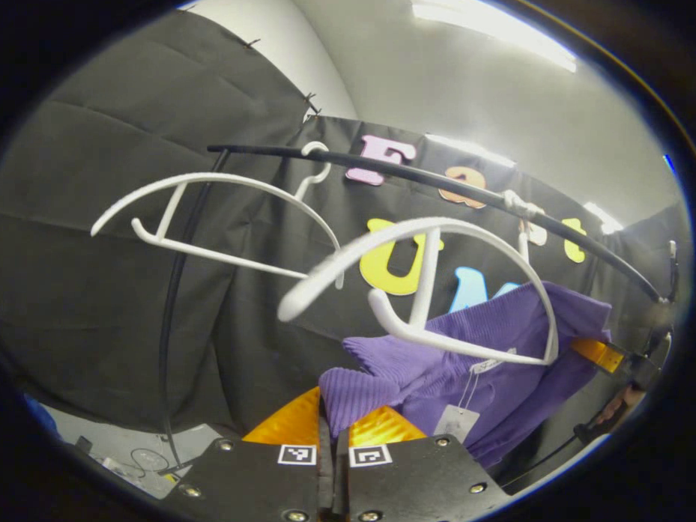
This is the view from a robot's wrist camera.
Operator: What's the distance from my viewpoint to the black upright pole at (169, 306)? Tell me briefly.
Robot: Close to 365 millimetres.
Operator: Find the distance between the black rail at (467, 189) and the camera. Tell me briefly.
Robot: Approximately 228 millimetres.
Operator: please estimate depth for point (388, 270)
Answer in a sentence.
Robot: It's roughly 961 millimetres from the lens.
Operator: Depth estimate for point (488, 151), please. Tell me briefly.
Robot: 2561 millimetres or so.
